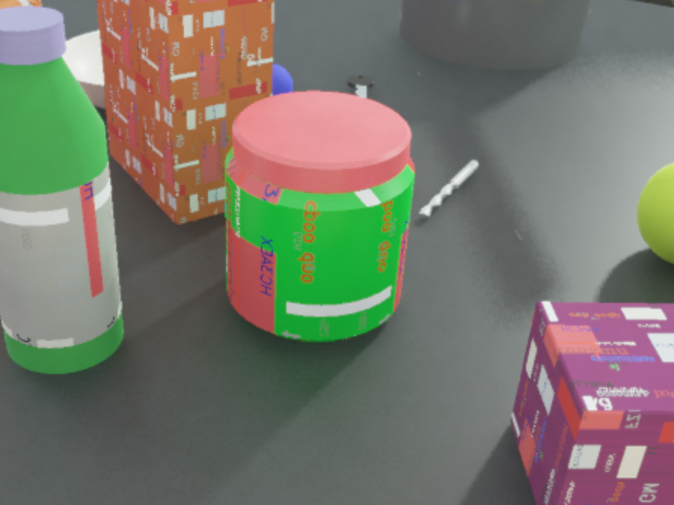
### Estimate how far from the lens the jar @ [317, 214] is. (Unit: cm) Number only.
37.6

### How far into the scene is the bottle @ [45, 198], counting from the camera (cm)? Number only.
34.4

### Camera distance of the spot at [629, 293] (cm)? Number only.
47.2

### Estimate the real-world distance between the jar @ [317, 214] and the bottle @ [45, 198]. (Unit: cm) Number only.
11.2

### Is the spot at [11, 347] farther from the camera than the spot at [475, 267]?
nope

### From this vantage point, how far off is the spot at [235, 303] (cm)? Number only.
42.7

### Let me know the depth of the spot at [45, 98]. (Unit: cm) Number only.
33.3

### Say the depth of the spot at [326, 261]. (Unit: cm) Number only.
38.9

